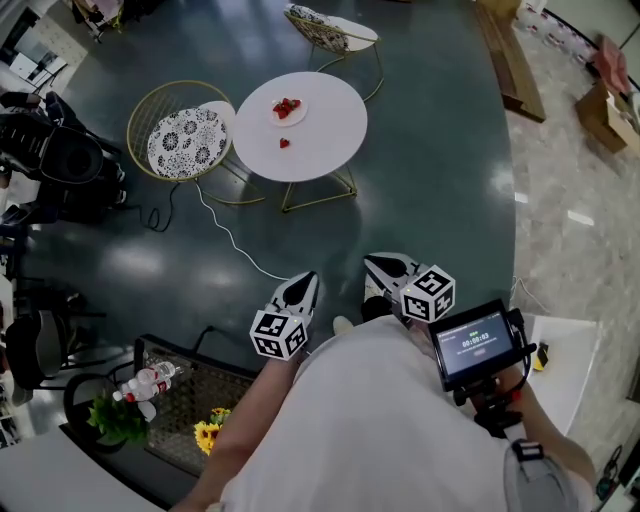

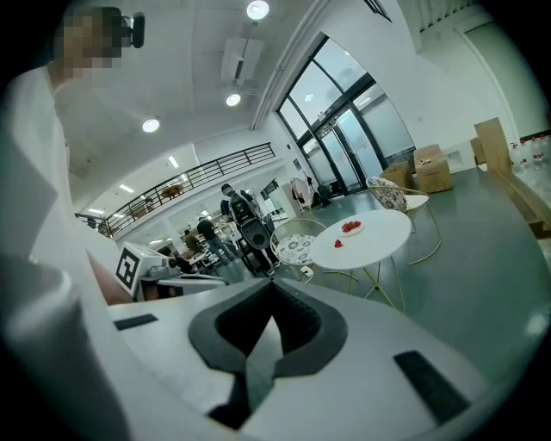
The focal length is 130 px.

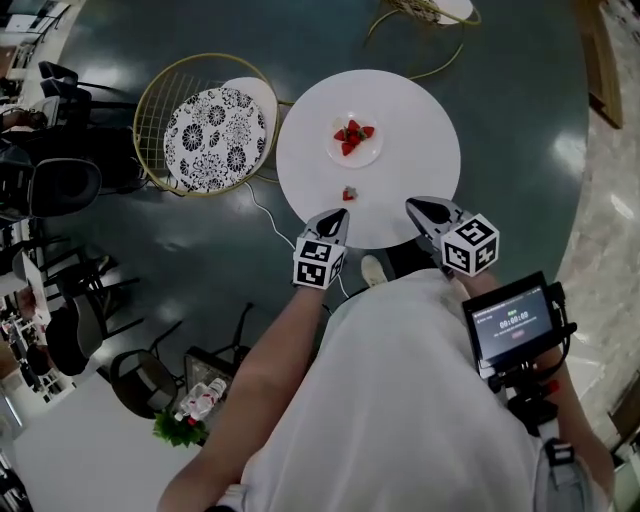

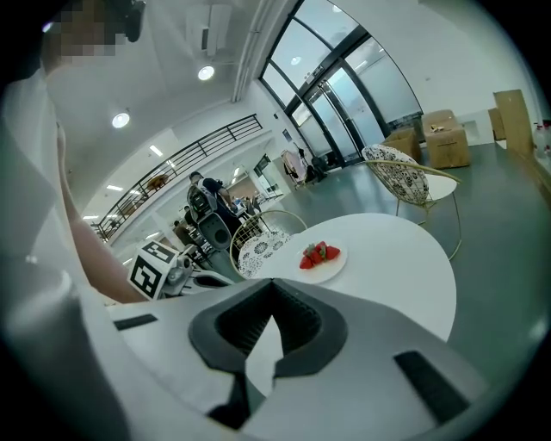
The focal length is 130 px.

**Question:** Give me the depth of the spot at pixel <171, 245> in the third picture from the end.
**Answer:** 386 centimeters.

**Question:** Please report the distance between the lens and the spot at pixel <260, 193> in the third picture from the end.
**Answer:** Approximately 578 centimeters.

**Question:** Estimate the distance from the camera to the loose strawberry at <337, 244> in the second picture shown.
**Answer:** About 54 centimeters from the camera.

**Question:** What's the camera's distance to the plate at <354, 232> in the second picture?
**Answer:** Its depth is about 57 centimeters.

